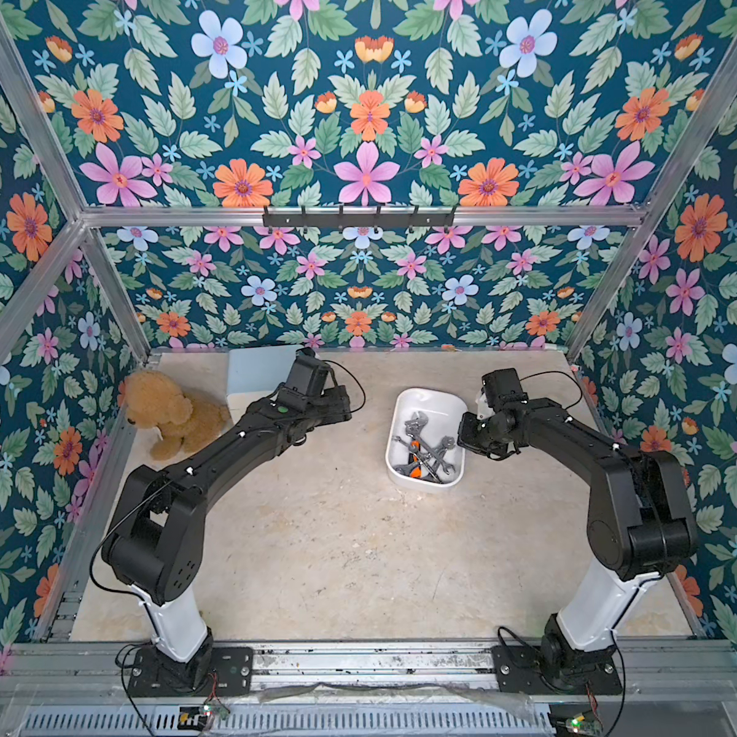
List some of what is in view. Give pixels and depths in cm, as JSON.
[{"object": "brown teddy bear", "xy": [148, 398], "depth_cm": 89.7}, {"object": "aluminium front rail", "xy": [638, 688], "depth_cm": 73.3}, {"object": "black hook rail", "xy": [303, 220], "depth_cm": 94.8}]
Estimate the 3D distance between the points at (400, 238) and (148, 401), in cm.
64.6
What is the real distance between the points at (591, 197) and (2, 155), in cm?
111.3
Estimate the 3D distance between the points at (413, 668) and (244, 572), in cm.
34.5
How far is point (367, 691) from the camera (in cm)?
73.3
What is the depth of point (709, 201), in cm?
82.0
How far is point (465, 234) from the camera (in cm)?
100.6
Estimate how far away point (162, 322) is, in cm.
119.6
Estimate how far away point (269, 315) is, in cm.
118.1
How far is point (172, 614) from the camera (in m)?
0.554
